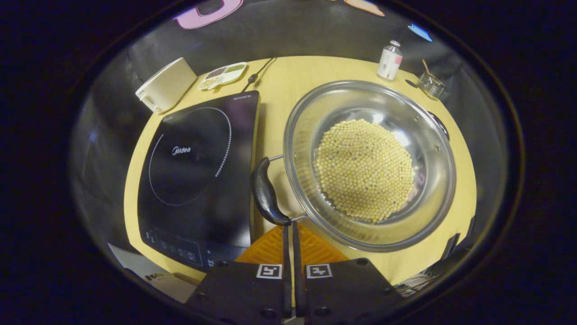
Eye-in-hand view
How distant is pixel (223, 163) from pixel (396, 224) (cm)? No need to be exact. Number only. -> 27
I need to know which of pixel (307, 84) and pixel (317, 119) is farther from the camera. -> pixel (307, 84)
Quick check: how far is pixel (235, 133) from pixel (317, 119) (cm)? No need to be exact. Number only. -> 13
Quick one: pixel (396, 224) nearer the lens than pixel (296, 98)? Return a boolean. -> True
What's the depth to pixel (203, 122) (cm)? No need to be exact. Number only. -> 21
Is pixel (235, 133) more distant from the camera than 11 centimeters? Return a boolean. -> True
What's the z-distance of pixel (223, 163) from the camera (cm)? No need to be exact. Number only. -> 18
